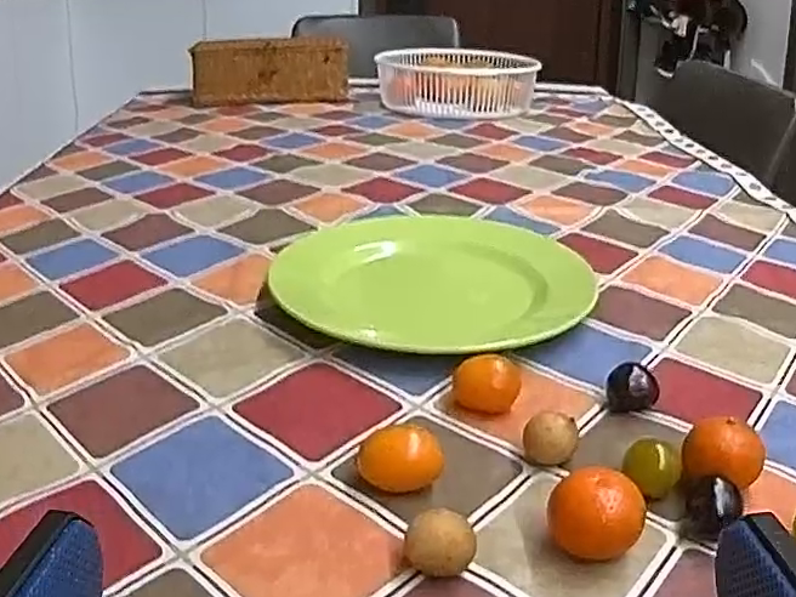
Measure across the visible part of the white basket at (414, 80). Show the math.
Physical span ~ 23.7 cm
Edges: (379, 83), (535, 83)
Span in pixels = 535 - 379 = 156 px
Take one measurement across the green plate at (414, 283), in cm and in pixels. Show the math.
Physical span ~ 21.7 cm
Edges: (268, 285), (596, 285)
Span in pixels = 596 - 268 = 328 px
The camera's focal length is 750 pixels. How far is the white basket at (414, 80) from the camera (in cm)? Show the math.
Depth = focal length * physical span / span in pixels = 750 * 23.7 / 156 = 113.9 cm
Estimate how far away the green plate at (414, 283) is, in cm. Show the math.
Depth = focal length * physical span / span in pixels = 750 * 21.7 / 328 = 49.6 cm
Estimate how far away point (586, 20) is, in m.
2.57
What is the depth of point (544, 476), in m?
0.34
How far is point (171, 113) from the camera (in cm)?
110.8
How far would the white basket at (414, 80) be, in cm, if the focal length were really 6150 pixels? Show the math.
Depth = focal length * physical span / span in pixels = 6150 * 23.7 / 156 = 934.3 cm
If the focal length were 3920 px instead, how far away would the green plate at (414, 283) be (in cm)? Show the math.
Depth = focal length * physical span / span in pixels = 3920 * 21.7 / 328 = 259.3 cm
